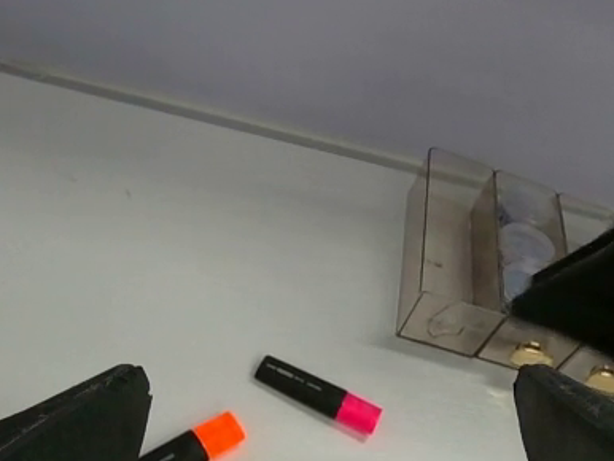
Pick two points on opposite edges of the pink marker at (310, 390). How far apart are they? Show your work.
Actual size ≈ 10.3 cm
Edges: (260, 364), (376, 424)
Size in the image = sqrt((376 - 260)^2 + (424 - 364)^2) = 131 px
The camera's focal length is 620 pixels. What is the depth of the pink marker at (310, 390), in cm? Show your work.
Depth = focal length * actual size / size in the image = 620 * 10.3 / 131 = 48.7 cm
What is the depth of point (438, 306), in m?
0.534
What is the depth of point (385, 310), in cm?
58.8
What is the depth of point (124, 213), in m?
0.562
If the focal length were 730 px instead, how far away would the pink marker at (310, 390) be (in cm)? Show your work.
Depth = focal length * actual size / size in the image = 730 * 10.3 / 131 = 57.4 cm
